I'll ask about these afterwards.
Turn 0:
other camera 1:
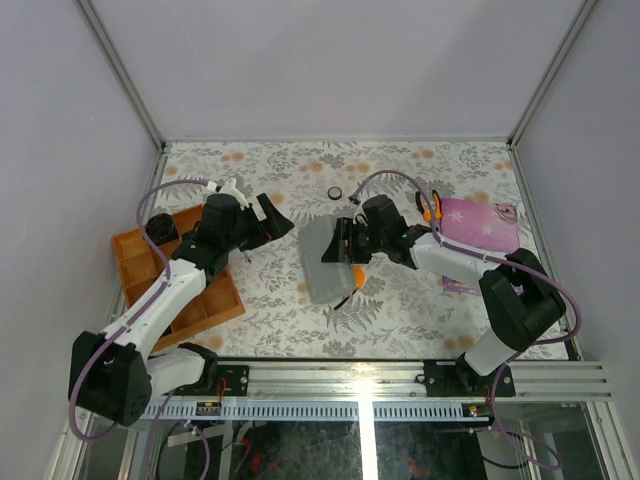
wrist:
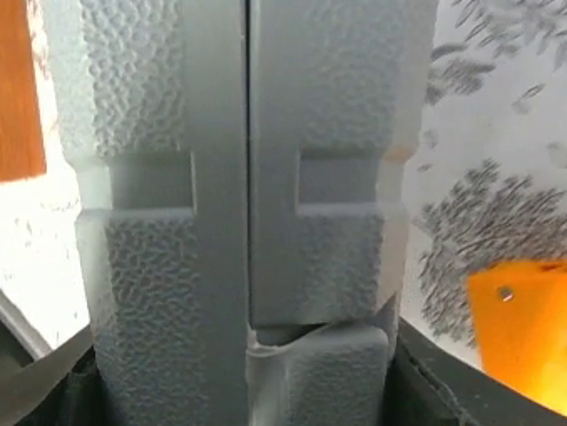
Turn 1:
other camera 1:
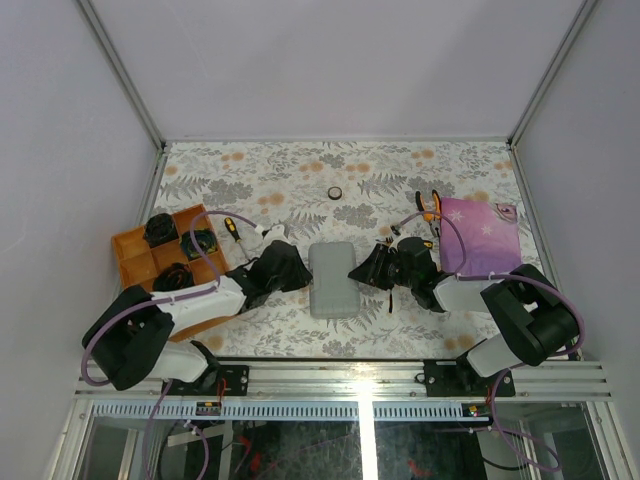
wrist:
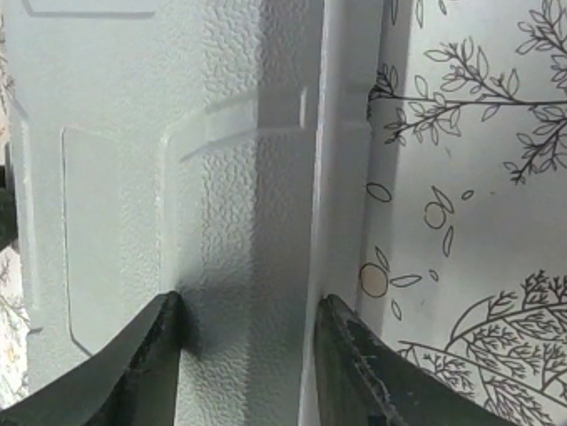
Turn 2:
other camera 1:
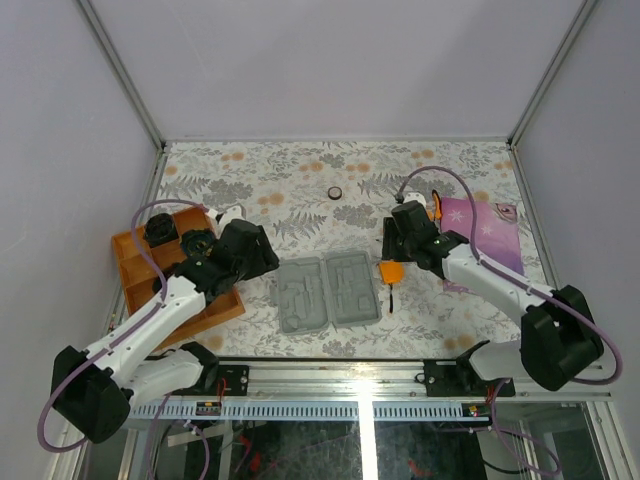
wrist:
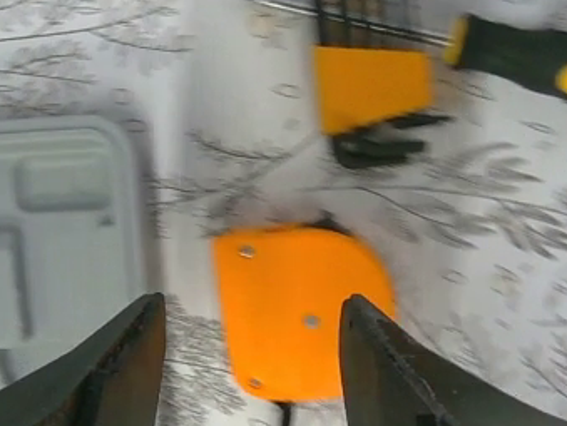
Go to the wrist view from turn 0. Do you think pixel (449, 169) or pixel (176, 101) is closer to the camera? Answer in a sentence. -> Pixel (176, 101) is nearer the lens.
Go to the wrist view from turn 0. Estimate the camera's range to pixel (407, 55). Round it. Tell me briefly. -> Depth: 3 inches.
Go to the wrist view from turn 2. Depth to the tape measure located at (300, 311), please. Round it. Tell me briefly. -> Estimated at 8 inches.
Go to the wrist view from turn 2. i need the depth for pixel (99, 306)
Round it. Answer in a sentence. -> Its depth is about 9 inches.
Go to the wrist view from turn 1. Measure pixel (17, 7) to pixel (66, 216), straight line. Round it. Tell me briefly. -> roughly 2 inches
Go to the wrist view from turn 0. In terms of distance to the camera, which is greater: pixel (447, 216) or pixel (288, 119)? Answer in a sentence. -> The farther one is pixel (447, 216).
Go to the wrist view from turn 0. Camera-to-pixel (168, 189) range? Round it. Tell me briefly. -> Maybe 3 inches.
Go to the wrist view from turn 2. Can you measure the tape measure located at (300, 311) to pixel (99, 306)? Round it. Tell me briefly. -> Roughly 3 inches.
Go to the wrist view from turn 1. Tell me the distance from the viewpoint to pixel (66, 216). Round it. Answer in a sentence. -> It's roughly 7 inches from the lens.
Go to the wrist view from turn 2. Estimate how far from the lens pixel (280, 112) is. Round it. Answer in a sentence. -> I'd estimate 9 inches.
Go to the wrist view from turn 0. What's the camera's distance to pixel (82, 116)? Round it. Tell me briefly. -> Around 3 inches.
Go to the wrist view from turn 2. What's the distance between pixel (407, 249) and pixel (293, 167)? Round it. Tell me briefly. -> Estimated: 2 inches.
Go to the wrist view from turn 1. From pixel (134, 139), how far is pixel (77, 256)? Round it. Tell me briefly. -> Best guess: 2 inches.
